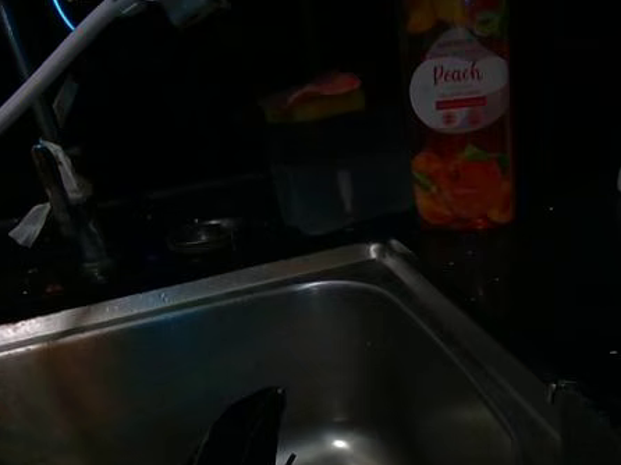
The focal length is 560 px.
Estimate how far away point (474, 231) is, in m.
0.499
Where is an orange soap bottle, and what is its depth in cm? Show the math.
Pixel: (457, 36)
Opposite edges: (413, 113), (509, 109)
Apparent size = √((509 - 413)² + (113 - 109)²) = 96 px
Real size ≈ 7.7 cm
Distance = focal length · real size / apparent size = 560 · 7.7 / 96 = 44.9 cm
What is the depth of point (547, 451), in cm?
28.0
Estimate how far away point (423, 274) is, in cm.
46.0
